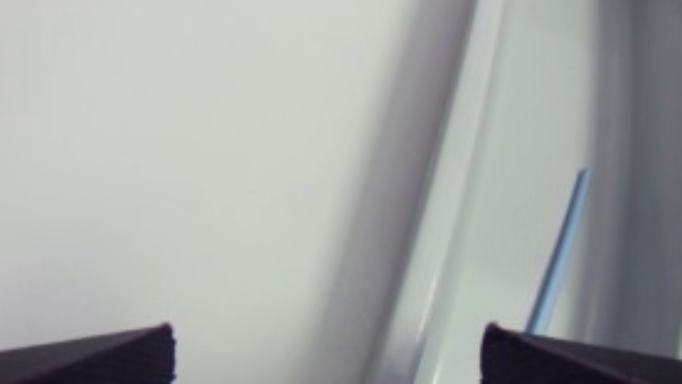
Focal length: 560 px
Prompt: If you measured from the camera, would the point at (616, 217) or the point at (321, 23) be closer? Reply in plain English.
Response: Between the point at (616, 217) and the point at (321, 23), the one that comes first in depth is the point at (616, 217).

Prompt: Going by depth from the camera, is the grey plastic organizer at (629, 52) the nearer one relative to the point at (387, 358)? Reply YES or NO.
Response: NO.

Prompt: Find the depth of the point at (291, 116). Reply in plain English.
Response: The point at (291, 116) lies at roughly 21.8cm from the camera.

